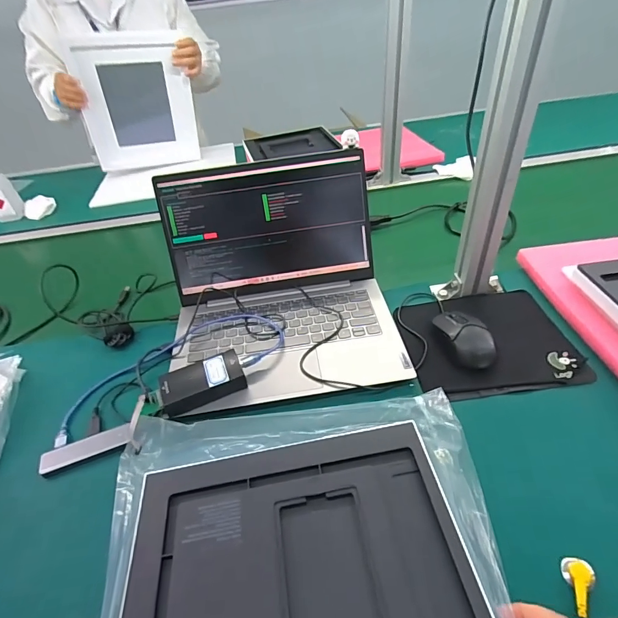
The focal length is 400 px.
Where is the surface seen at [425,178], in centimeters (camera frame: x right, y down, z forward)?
(28.1, -31.6, 95.6)

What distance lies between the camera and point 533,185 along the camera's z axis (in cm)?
85.8

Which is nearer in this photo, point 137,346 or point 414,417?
point 414,417

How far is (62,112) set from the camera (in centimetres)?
102.0

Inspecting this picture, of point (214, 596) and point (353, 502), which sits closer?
point (214, 596)

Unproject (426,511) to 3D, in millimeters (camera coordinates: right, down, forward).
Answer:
(111, 191, 372)

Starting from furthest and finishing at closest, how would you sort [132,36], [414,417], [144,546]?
1. [132,36]
2. [414,417]
3. [144,546]

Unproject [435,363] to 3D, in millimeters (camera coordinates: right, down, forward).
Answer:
(167, 72, 523)

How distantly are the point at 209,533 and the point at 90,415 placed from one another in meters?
0.240

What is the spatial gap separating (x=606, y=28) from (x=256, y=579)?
8.486 ft

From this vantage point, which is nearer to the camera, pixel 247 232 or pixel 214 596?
pixel 214 596

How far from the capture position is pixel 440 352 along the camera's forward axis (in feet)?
1.749

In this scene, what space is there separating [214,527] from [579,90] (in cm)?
270.0

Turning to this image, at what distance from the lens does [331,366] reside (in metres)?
0.520

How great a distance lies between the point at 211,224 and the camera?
60.7 cm

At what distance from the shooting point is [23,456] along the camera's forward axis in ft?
1.572

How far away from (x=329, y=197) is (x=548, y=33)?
1.047 feet

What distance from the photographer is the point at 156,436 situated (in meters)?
0.466

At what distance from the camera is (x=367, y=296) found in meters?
0.617

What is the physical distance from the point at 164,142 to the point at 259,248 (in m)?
0.649

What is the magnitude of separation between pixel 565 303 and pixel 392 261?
23.51 inches

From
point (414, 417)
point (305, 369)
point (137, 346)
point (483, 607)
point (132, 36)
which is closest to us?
point (483, 607)

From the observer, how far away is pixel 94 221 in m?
1.039
